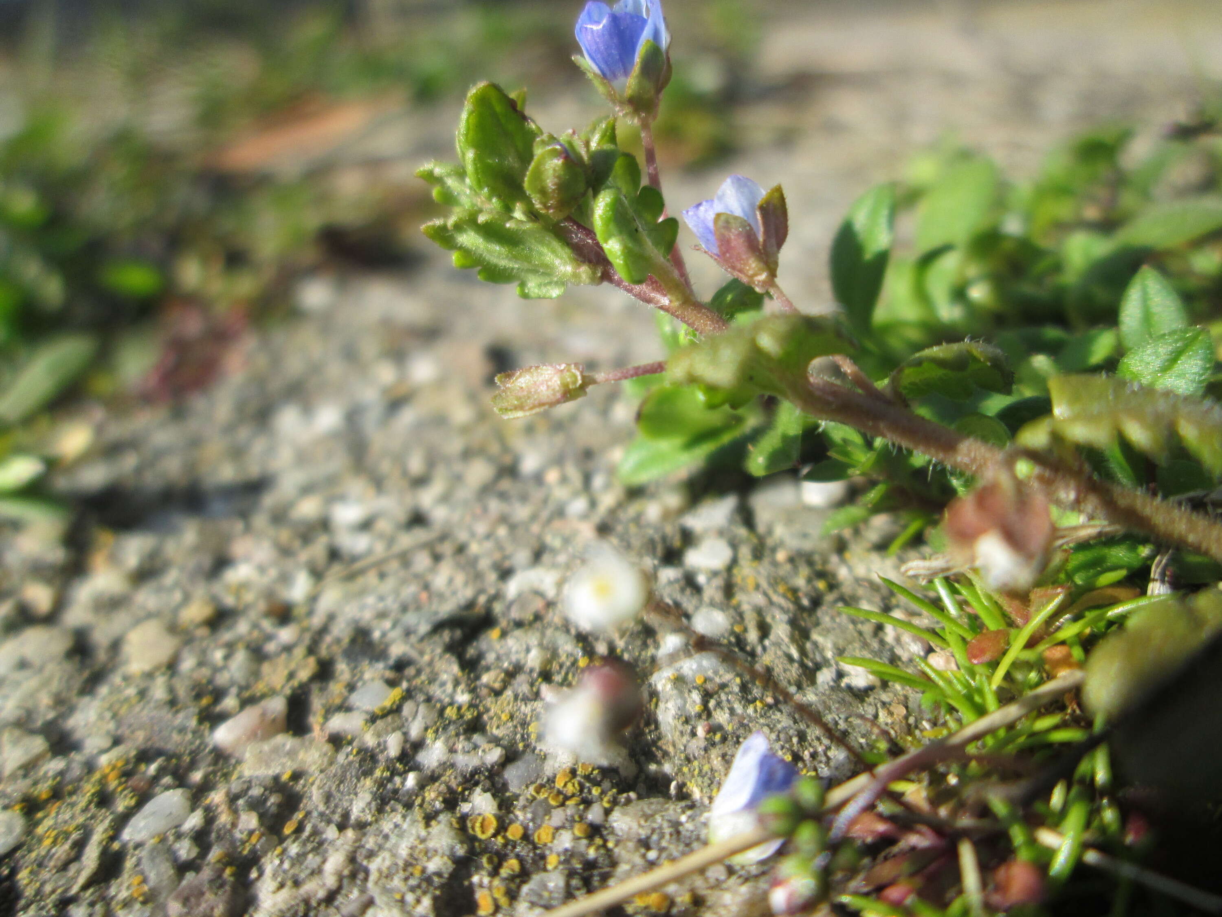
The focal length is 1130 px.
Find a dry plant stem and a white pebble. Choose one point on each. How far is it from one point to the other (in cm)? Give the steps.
Dry plant stem: pixel (750, 673), depth ≈ 5.0 cm
White pebble: pixel (252, 725), depth ≈ 5.5 cm
Difference across the image ≈ 2.4 cm
Depth difference = 5.5 - 5.0 = 0.5 cm
Total distance = √(difference across the image² + depth difference²) = √(2.4² + 0.5²) = 2.5 cm
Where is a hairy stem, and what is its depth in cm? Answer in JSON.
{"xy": [658, 187], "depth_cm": 5.2}
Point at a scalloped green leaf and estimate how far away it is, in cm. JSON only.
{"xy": [511, 252], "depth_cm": 5.1}
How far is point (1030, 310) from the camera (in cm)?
6.8
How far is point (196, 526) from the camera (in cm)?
7.3
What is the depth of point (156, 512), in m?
0.075
